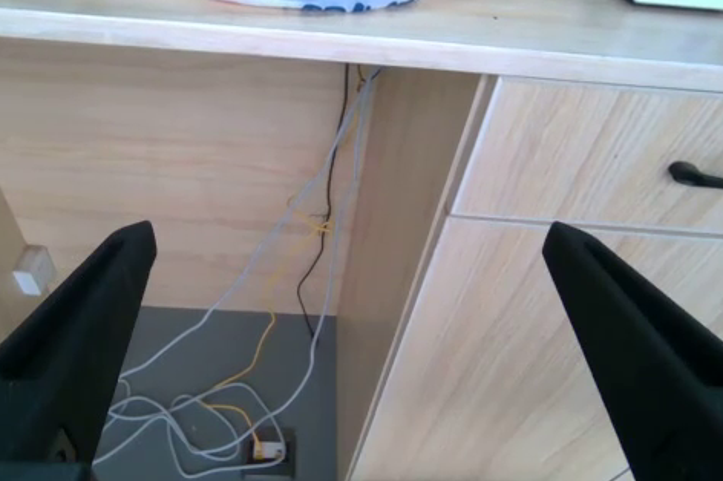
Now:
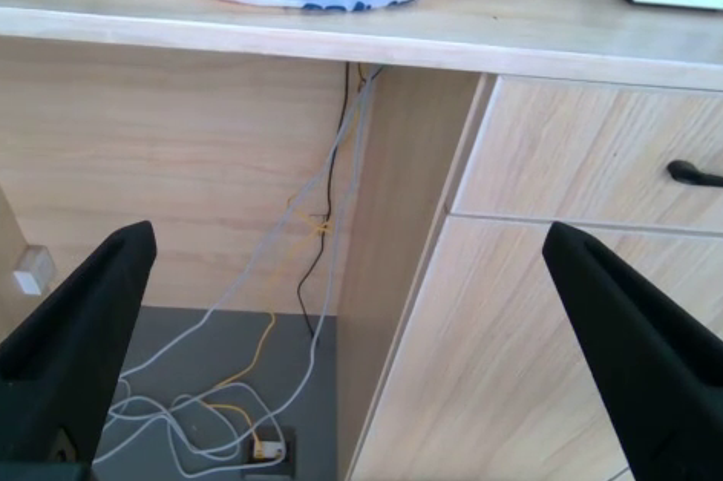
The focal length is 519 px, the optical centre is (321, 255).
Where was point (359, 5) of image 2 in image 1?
[358, 6]
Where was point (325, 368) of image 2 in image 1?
[325, 368]
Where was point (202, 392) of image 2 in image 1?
[202, 393]
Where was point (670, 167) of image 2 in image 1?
[671, 169]
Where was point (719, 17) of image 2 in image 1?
[721, 18]
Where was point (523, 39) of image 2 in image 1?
[523, 39]
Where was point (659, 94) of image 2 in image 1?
[660, 95]
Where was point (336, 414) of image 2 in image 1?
[336, 414]
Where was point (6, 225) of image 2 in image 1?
[6, 226]
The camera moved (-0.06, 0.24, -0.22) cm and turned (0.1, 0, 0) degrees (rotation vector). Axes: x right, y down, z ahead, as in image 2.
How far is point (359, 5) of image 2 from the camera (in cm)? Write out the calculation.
Match in image 1: (358, 6)
Lens distortion: small
Without the rotation = (358, 6) rotated by (-0.1, 0, 0) degrees = (358, 7)
Parallax in y = 7 - 5 = 2 px, too small to triangulate
Depth by eye ~ 37.9 cm
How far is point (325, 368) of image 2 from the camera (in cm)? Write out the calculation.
Match in image 1: (325, 368)
Lens distortion: small
Without the rotation = (325, 368) rotated by (-0.1, 0, 0) degrees = (325, 369)
Parallax in y = 369 - 368 = 1 px, too small to triangulate
Depth by eye ~ 127.6 cm
